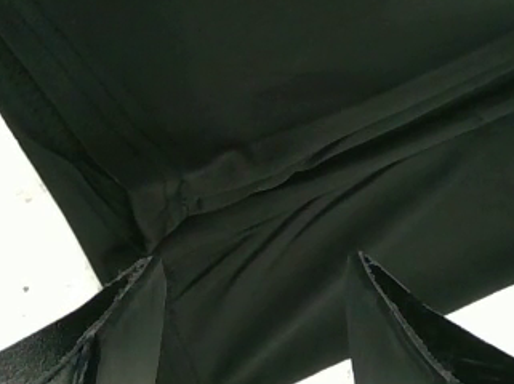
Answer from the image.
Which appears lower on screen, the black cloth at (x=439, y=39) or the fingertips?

The fingertips are lower in the image.

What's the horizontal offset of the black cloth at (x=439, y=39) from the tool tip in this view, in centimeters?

6.4 cm to the right or so.

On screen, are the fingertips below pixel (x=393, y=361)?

No.

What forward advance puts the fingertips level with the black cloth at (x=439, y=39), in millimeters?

Estimated 98 mm.

